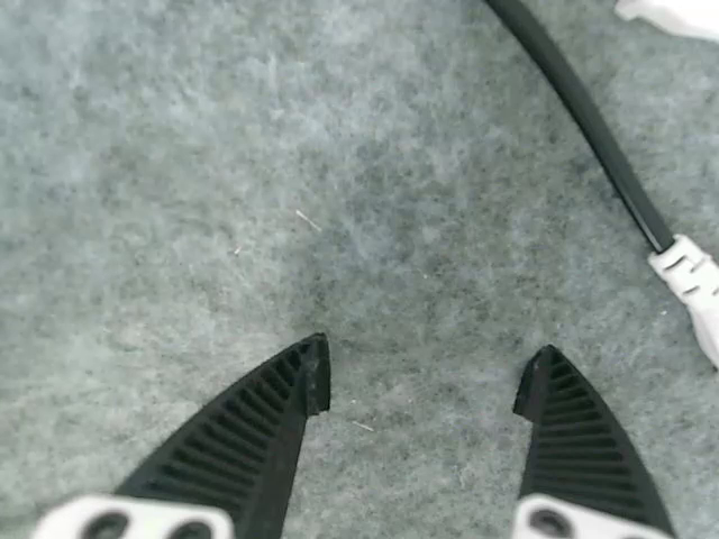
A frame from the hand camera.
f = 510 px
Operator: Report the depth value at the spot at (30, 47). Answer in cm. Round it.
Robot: 12 cm
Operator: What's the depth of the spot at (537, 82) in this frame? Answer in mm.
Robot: 116 mm
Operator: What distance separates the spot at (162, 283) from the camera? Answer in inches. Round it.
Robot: 5 in
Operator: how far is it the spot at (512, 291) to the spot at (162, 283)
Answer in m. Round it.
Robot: 0.09 m
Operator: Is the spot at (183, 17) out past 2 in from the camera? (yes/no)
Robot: Yes
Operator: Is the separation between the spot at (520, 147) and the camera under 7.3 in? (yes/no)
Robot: Yes
